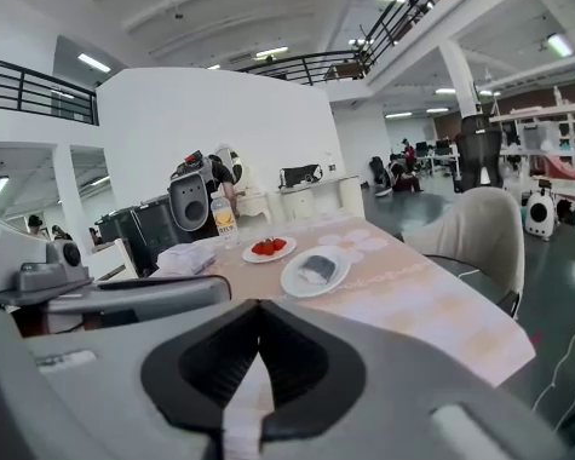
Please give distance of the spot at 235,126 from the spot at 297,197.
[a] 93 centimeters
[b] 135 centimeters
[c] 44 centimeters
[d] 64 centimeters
[b] 135 centimeters
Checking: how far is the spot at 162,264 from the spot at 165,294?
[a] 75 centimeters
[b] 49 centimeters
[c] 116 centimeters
[b] 49 centimeters
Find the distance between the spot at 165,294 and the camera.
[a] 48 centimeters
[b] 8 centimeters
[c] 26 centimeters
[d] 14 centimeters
[b] 8 centimeters
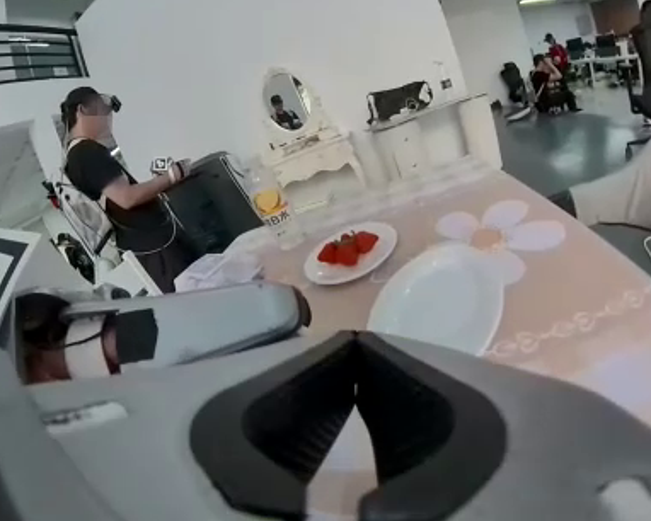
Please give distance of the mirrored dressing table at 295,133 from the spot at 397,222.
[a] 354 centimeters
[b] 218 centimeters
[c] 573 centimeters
[b] 218 centimeters
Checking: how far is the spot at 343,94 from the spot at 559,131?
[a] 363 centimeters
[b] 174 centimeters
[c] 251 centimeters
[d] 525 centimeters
[c] 251 centimeters
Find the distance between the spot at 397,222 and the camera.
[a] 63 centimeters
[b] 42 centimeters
[b] 42 centimeters
